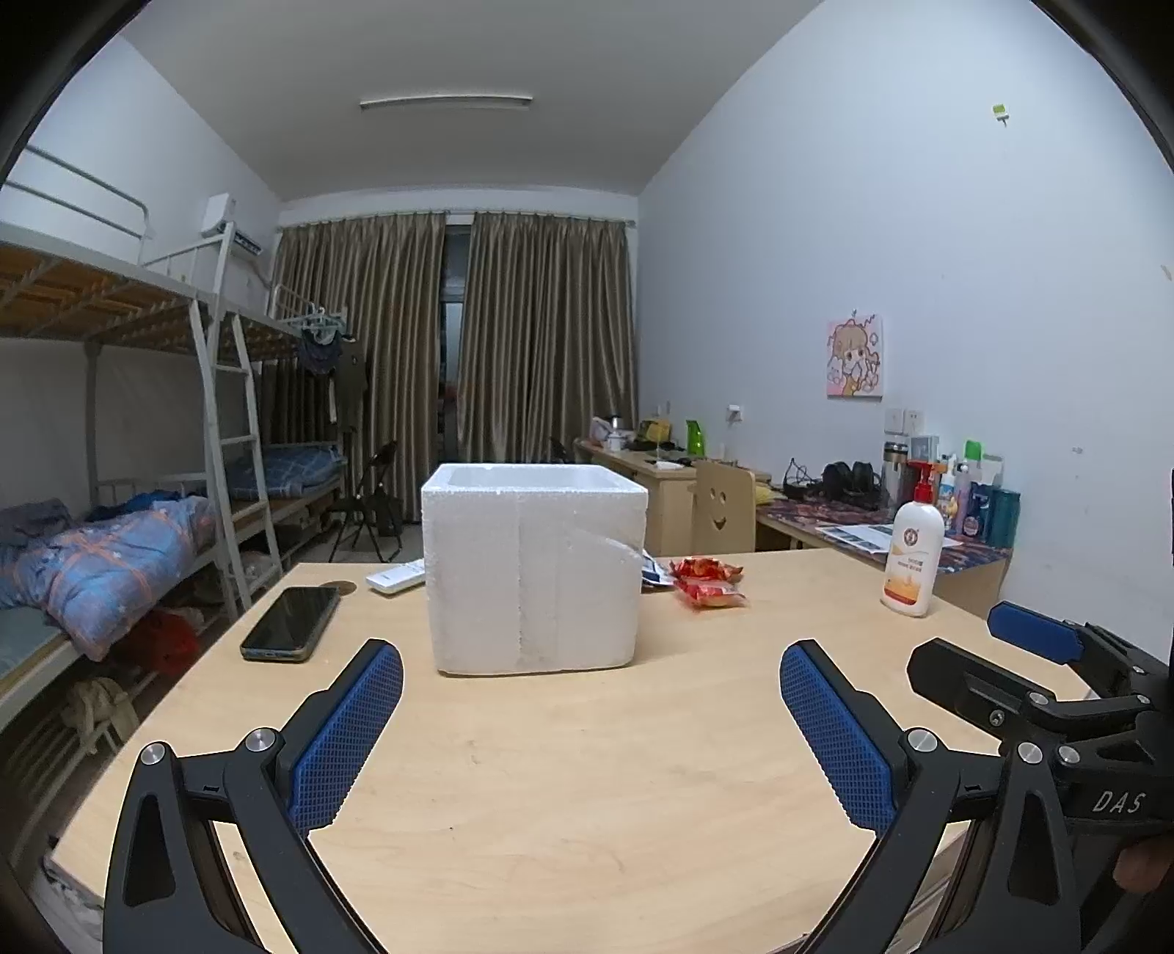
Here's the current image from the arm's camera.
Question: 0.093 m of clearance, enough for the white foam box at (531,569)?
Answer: no

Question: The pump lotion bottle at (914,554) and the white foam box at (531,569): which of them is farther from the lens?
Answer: The more distant is the pump lotion bottle.

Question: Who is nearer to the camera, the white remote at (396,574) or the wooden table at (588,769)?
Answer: the wooden table

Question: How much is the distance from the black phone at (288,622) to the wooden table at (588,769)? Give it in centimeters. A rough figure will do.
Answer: They're about 34 cm apart.

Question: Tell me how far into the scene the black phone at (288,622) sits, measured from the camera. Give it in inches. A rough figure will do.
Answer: Its depth is about 15 in.

